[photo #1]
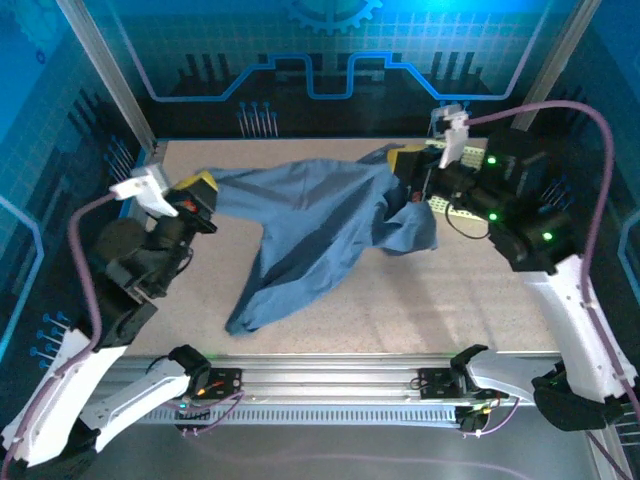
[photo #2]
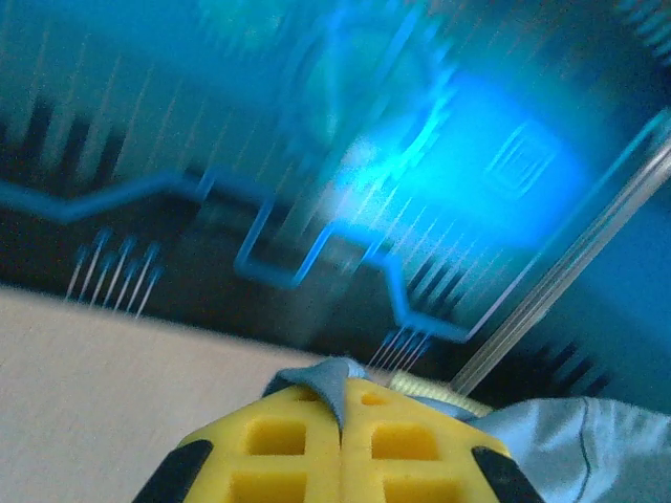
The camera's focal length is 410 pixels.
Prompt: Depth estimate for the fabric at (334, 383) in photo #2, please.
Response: 8.3 cm

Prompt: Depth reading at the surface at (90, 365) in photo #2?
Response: 57.2 cm

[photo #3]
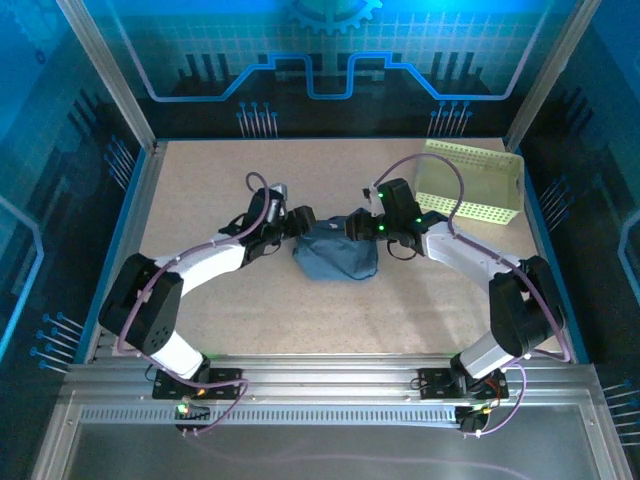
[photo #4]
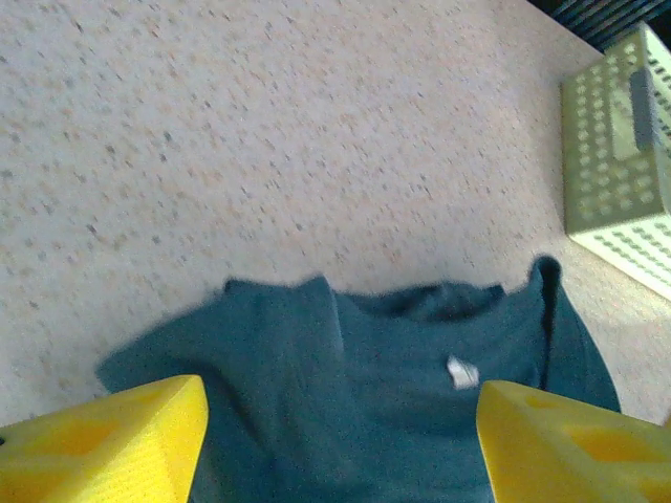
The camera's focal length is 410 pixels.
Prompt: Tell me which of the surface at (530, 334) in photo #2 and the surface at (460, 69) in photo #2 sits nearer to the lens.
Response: the surface at (460, 69) in photo #2

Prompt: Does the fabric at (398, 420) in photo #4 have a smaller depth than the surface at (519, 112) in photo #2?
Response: yes

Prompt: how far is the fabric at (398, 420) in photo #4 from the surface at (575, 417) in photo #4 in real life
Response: 8.5 cm

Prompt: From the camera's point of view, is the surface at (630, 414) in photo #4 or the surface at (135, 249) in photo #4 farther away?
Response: the surface at (630, 414) in photo #4

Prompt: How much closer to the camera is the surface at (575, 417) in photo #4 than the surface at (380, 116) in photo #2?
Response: 56.1 cm

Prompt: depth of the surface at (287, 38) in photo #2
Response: 54.2 cm

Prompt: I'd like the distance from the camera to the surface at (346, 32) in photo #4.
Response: 28.1 cm

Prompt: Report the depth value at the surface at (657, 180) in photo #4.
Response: 31.4 cm

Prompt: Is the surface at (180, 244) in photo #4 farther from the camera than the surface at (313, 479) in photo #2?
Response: yes

